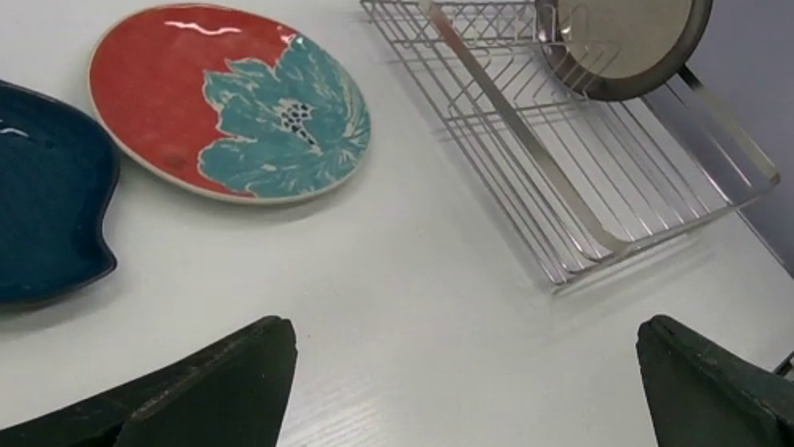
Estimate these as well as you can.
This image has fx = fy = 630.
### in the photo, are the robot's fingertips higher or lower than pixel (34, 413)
Higher.

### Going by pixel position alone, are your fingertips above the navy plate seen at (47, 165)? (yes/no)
No.

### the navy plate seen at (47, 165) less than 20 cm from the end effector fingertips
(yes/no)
No.

